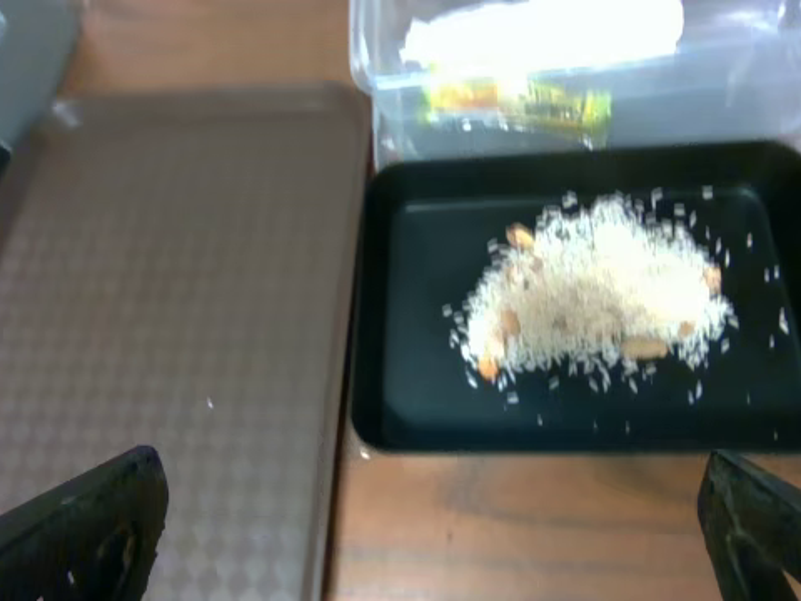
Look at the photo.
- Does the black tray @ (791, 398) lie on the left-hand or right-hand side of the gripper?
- right
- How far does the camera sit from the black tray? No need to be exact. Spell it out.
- thirty-one centimetres
